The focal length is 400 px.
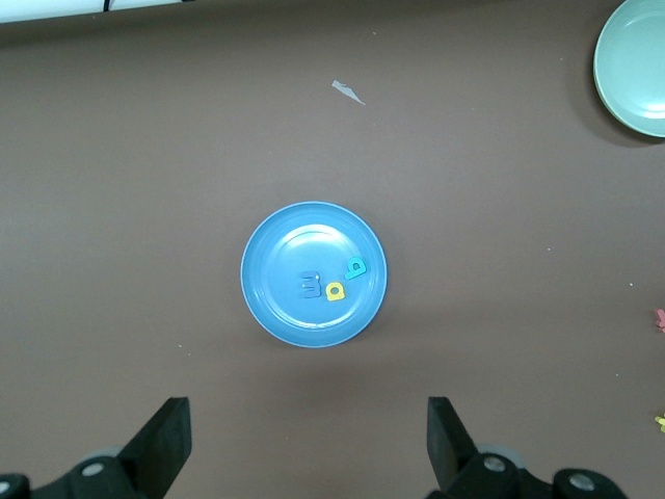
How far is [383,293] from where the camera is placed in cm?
54.1

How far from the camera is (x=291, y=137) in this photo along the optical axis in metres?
0.561

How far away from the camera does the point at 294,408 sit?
0.574m

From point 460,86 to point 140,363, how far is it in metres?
0.598

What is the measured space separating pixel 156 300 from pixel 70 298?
12.8 cm

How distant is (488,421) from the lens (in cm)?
56.6

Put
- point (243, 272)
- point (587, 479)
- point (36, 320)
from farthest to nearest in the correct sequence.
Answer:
point (36, 320), point (243, 272), point (587, 479)

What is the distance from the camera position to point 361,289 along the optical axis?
1.817ft

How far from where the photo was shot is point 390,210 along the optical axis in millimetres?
561

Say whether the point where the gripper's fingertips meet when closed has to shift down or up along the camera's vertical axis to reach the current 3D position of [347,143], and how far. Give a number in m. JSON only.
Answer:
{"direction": "up", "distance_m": 0.215}

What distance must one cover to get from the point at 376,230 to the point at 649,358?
16.58 inches

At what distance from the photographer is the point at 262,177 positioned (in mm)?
564

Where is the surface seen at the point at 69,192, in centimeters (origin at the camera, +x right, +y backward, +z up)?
(-38.3, -57.3, 8.8)

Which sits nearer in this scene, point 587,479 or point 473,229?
point 587,479

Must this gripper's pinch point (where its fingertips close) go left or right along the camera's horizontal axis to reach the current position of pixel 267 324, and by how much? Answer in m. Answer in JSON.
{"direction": "left", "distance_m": 0.083}

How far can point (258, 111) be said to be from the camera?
0.561 m

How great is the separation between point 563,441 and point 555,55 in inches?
21.13

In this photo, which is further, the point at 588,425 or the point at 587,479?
the point at 588,425

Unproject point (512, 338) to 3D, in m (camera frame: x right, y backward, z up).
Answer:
(0.248, -0.562, -0.118)

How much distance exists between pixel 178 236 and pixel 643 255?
2.135 ft

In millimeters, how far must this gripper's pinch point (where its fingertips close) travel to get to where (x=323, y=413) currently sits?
441

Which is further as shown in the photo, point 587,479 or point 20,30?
point 20,30

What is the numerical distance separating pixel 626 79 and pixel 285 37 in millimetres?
464

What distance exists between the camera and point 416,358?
567 mm

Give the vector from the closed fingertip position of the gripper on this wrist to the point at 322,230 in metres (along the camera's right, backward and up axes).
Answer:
(-0.008, -0.391, 0.095)

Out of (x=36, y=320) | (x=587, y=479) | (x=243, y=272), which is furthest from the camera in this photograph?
(x=36, y=320)

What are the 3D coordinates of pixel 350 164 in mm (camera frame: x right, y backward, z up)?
(21, -560, 124)
